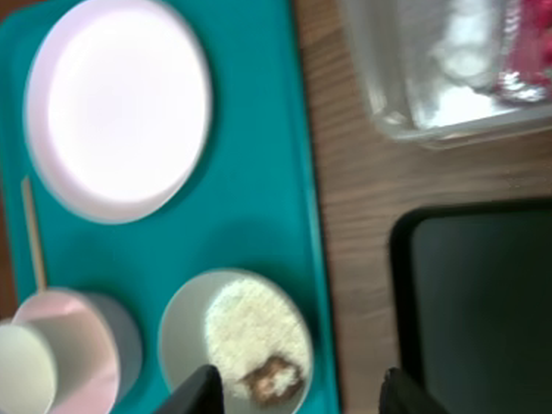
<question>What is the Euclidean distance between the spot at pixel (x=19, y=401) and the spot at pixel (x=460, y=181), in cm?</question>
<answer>It comes to 36 cm.</answer>
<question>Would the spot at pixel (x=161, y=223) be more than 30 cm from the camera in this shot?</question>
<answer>yes</answer>
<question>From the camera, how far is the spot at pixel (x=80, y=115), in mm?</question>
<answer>I'd say 433 mm.</answer>
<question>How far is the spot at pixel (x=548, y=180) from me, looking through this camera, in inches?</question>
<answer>12 in or so.</answer>
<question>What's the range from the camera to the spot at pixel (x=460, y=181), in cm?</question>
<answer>The camera is 32 cm from the spot at pixel (x=460, y=181).</answer>
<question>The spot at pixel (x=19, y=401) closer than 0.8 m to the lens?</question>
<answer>yes</answer>
